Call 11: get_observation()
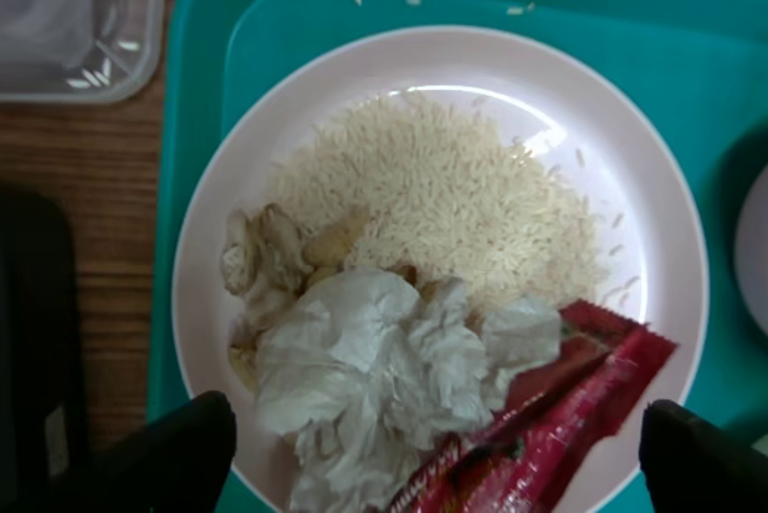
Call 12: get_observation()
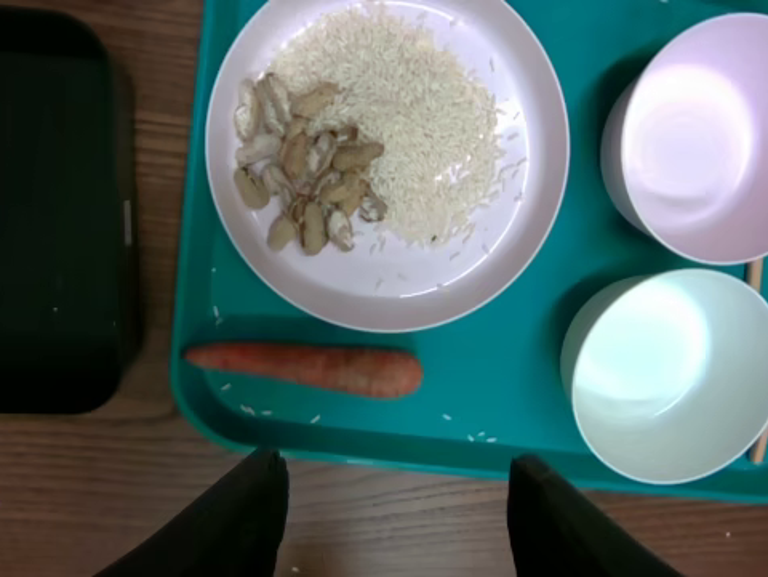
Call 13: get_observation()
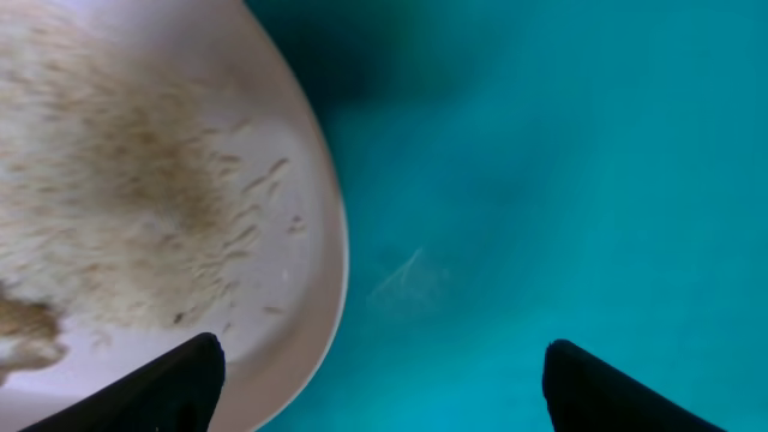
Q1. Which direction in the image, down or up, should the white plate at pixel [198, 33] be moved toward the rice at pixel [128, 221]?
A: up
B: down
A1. B: down

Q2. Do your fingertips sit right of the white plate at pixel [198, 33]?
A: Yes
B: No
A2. A: Yes

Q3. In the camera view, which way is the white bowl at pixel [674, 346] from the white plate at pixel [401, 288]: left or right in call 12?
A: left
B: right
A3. B: right

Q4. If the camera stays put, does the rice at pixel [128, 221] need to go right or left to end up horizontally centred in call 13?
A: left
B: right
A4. B: right

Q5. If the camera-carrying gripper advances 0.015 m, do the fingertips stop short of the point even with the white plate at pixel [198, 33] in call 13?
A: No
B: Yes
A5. B: Yes

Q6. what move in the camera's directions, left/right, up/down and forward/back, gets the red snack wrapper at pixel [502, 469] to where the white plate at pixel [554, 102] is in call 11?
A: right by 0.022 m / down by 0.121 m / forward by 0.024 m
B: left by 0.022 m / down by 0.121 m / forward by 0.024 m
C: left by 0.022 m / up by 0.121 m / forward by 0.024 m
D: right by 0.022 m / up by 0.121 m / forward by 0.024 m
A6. D: right by 0.022 m / up by 0.121 m / forward by 0.024 m

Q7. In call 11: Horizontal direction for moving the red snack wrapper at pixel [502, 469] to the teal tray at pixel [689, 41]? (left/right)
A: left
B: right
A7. B: right

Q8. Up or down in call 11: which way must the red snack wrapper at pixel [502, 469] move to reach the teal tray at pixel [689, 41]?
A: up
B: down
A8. A: up

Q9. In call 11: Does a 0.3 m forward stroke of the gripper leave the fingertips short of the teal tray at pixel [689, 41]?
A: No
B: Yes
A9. A: No

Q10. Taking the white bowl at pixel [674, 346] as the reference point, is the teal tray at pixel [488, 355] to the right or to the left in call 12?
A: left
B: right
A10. A: left

